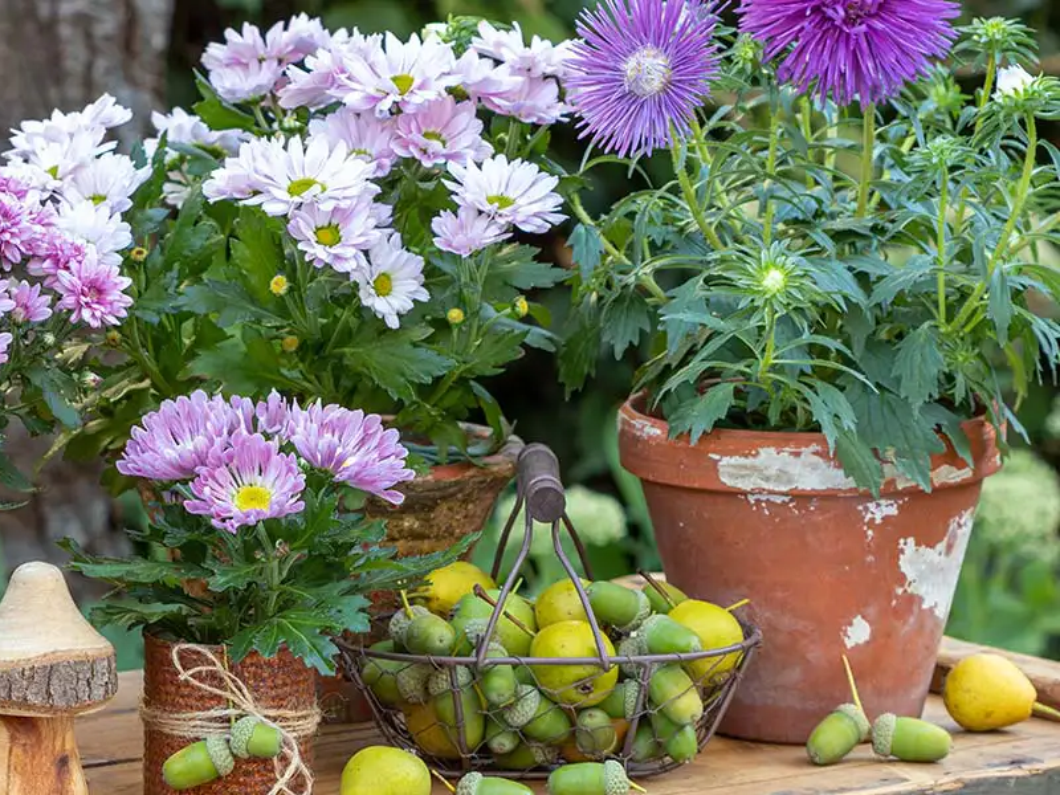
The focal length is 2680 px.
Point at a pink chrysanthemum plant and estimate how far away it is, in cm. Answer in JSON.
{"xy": [346, 224], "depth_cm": 114.3}
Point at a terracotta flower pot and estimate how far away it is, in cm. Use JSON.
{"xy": [808, 563], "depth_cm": 120.1}
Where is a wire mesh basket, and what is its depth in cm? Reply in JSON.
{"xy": [545, 690], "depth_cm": 112.2}
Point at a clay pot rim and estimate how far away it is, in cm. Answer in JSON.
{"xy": [781, 440], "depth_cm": 118.5}
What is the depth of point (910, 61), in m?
1.11
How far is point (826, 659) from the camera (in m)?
1.21
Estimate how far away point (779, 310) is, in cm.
113.6
